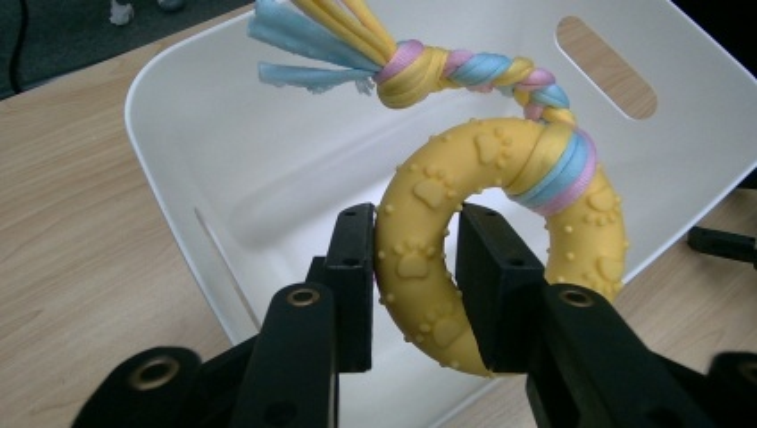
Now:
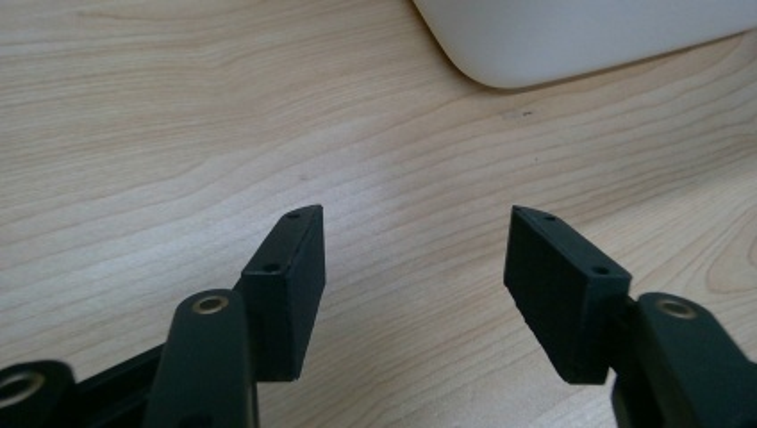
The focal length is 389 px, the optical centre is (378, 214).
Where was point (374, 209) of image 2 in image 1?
out of view
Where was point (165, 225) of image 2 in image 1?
out of view
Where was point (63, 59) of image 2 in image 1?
out of view
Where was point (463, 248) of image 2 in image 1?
out of view
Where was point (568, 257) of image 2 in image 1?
on the gripper
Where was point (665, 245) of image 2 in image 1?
out of view
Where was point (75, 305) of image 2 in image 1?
out of view
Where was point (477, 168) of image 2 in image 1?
out of view
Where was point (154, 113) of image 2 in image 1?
out of view
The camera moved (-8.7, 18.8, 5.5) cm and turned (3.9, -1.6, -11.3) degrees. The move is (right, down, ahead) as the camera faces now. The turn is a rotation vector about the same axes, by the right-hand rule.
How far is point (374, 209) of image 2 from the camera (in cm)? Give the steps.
Match in image 1: out of view, so can't triangulate
Depth by eye: about 16.3 cm
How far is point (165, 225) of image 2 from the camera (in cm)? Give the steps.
Match in image 1: out of view, so can't triangulate
Depth by eye: about 14.7 cm
